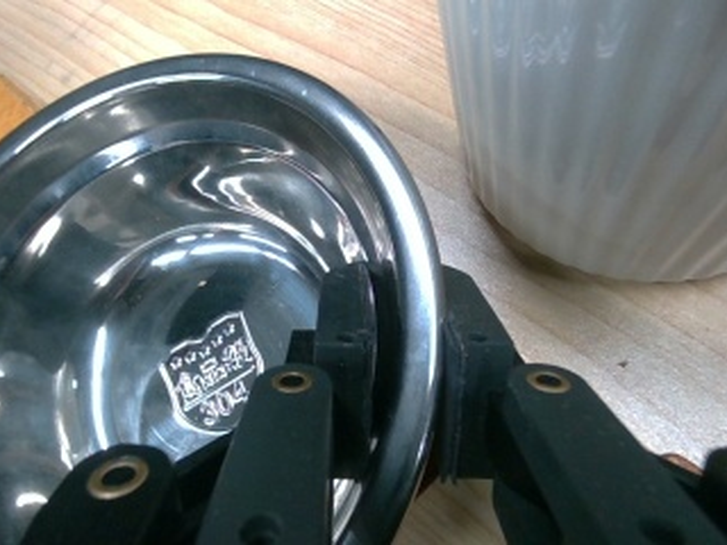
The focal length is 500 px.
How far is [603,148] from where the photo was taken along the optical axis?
73mm

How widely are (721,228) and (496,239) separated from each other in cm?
5.1

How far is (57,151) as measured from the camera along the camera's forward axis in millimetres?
108

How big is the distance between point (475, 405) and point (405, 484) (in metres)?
0.016

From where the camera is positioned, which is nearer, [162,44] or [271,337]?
[271,337]

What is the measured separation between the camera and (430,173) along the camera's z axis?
141 millimetres

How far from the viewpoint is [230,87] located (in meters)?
0.095

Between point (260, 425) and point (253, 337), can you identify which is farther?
point (253, 337)

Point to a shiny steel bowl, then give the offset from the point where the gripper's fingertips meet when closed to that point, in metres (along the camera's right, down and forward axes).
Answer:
(155,282), offset (-0.061, -0.004, 0.017)

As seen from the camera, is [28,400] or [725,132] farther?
[28,400]

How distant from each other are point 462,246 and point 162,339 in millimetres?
81

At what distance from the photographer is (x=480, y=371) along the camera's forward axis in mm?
72

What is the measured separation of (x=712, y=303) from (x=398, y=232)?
0.080 m

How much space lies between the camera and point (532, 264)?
124 mm

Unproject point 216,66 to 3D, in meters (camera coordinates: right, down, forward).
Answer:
(-0.029, -0.040, 0.096)

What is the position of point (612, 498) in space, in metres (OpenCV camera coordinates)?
(0.025, 0.023, 0.050)

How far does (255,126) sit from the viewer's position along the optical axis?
0.101 m

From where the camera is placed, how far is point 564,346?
0.115 meters
